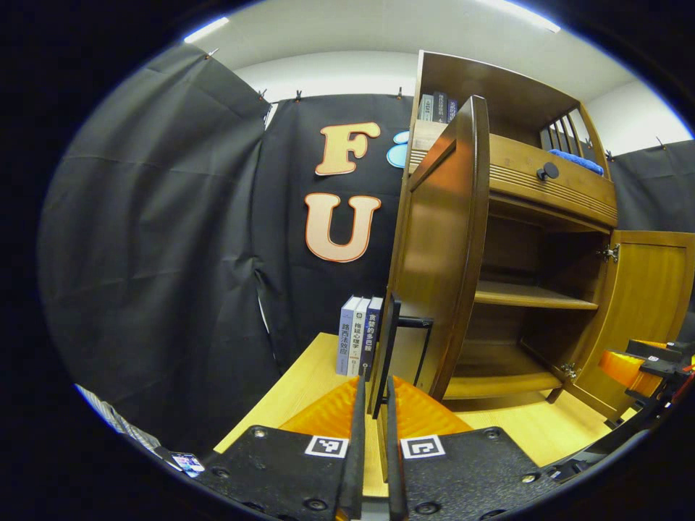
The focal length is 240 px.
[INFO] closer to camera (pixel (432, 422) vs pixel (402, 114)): pixel (432, 422)
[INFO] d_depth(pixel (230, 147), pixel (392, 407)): 64cm
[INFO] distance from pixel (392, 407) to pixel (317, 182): 96cm
